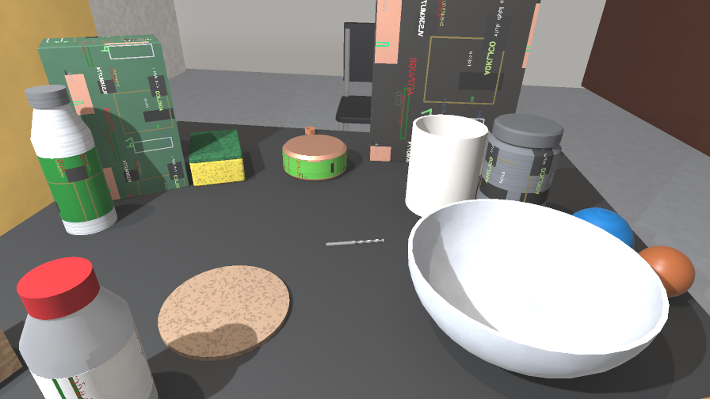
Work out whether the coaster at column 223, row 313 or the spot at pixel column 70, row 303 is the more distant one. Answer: the coaster at column 223, row 313
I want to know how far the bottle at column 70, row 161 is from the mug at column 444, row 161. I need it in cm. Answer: 35.1 cm
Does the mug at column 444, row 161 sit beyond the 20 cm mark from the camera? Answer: yes
